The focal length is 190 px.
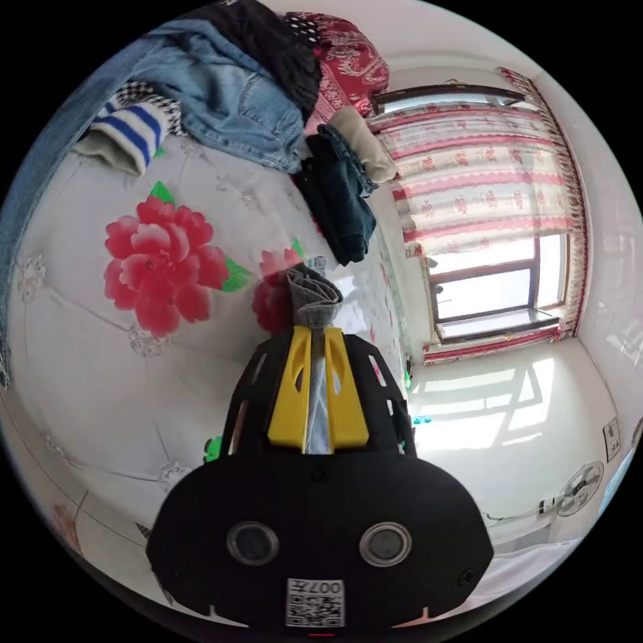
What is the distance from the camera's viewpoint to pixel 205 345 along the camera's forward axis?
15.3 centimetres

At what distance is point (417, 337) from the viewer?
6.844ft

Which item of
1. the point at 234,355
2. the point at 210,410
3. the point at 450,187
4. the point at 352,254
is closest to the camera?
the point at 210,410

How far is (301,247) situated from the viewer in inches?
13.54

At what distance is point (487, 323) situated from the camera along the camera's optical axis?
179.9 cm

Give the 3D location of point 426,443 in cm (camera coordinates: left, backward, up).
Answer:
(-98.6, -142.7, -111.8)

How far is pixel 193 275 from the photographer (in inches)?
5.88

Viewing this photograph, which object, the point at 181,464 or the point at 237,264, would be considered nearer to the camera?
the point at 181,464

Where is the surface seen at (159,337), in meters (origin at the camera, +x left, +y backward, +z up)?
(0.129, -0.114, -0.009)

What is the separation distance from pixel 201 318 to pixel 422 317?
2.173m

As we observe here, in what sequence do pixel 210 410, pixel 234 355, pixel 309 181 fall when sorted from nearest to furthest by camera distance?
pixel 210 410, pixel 234 355, pixel 309 181

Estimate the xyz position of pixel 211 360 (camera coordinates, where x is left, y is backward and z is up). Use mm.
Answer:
(103, -155, -32)

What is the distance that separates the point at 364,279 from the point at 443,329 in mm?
1815

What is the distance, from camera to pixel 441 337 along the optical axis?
5.637ft

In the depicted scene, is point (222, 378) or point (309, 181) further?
point (309, 181)

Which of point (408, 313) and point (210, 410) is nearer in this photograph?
point (210, 410)

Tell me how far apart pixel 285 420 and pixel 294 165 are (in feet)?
1.511

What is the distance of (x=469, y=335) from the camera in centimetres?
152.9

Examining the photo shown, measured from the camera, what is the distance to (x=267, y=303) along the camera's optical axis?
0.237m

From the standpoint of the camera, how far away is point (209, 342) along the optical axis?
6.17 inches

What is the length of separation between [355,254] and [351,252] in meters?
0.011

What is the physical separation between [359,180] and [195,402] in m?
0.755

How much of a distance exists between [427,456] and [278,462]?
77.64 inches
